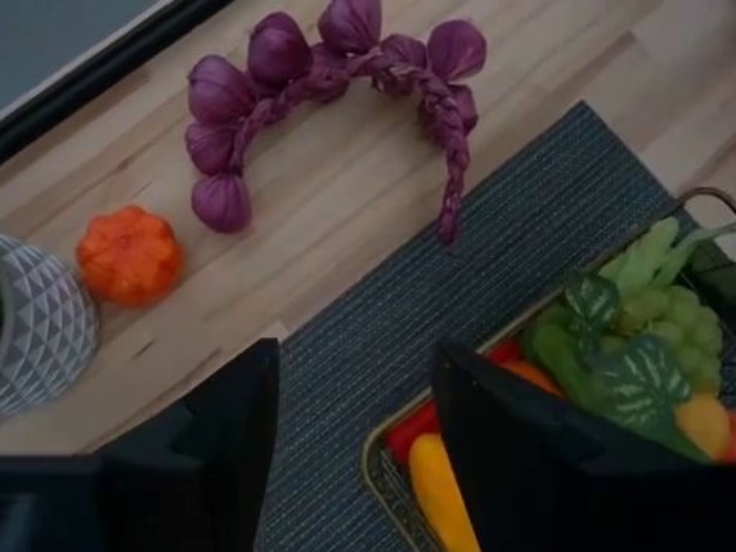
Question: In the image from the wrist camera, what shift lines the gripper up on the yellow pepper at (431, 474)? (Unit: meters) Number only. Count right and down as positive.
Answer: [0.064, 0.175]

Question: Ignoring left-right and up-down, how far ahead of the fingers along the gripper's axis is the yellow pepper at (431, 474)? (Unit: meters) Number only.
Answer: 0.166

